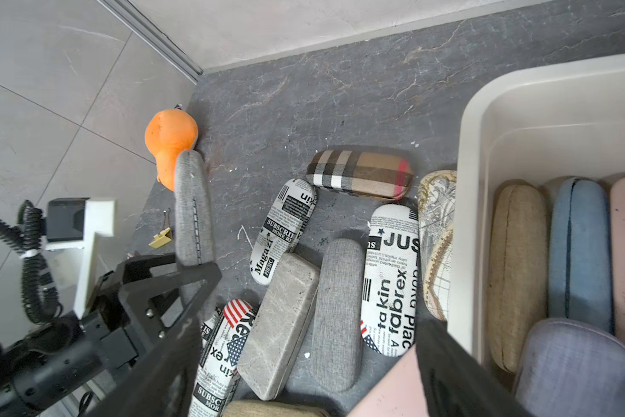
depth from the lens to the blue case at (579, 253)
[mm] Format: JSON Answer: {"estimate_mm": 235}
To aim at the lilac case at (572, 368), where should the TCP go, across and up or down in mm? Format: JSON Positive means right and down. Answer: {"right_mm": 177, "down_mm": 113}
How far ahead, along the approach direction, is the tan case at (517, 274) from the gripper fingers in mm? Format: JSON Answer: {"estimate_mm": 122}
